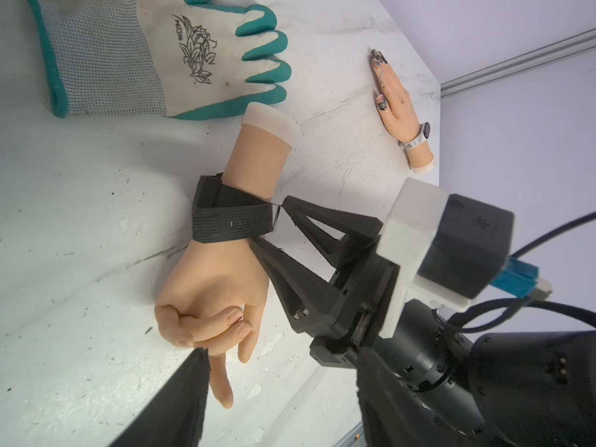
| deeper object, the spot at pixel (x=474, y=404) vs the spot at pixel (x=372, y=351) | spot at pixel (x=474, y=404) |
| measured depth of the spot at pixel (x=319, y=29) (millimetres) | 353 |
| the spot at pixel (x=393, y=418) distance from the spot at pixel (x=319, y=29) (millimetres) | 418 |
